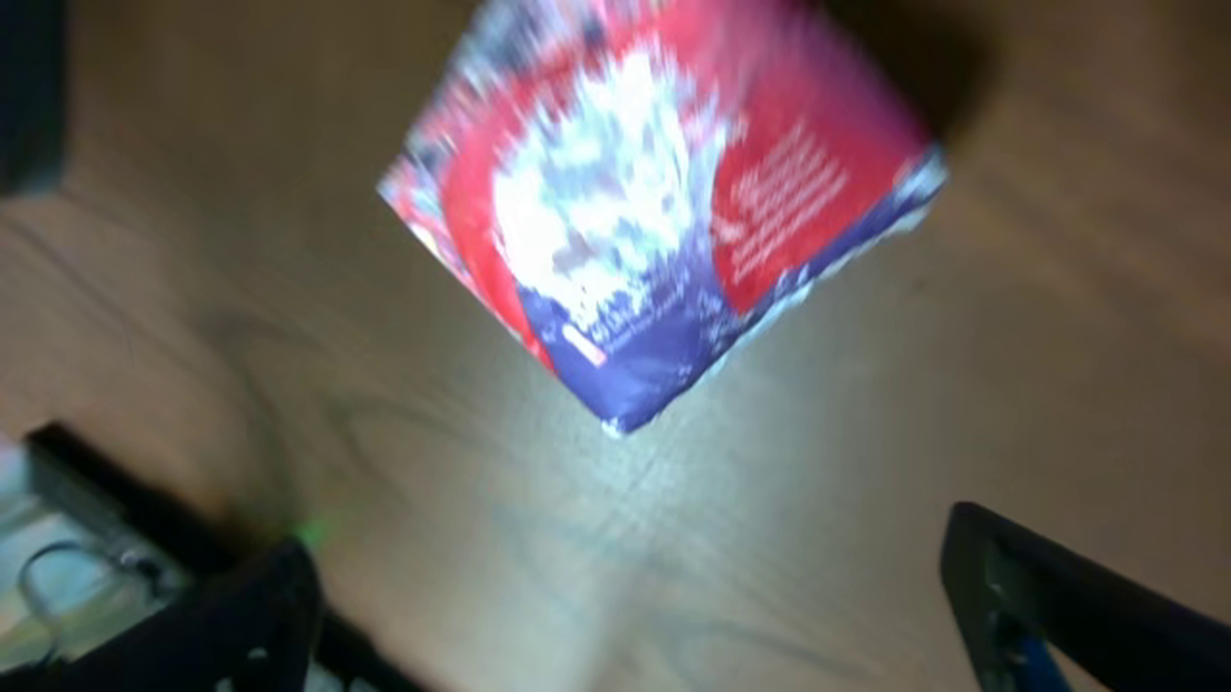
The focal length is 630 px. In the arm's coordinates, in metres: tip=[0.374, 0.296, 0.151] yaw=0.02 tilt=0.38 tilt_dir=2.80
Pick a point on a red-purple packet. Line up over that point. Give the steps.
Red-purple packet: pixel (668, 147)
Going straight down, the gripper lands at: (733, 365)
Error right in the picture ≈ -0.019 m
Error up in the picture ≈ 0.062 m
Picture right, in the arm's axes = (cos(yaw), sin(yaw)) = (cos(0.02), sin(0.02)) = (1.000, 0.020)
Picture up, in the arm's axes = (-sin(yaw), cos(yaw)) = (-0.020, 1.000)
Move = error right * picture right + error up * picture up = -0.019 * (1.000, 0.020) + 0.062 * (-0.020, 1.000) = (-0.020, 0.062) m
Target = tip + move = (0.374, 0.296) + (-0.020, 0.062) = (0.354, 0.358) m
Distance to move = sqrt((-0.020)^2 + 0.062^2) = 0.065 m
Lined up already (within 0.02 m)? 0.065 >= 0.02, so no
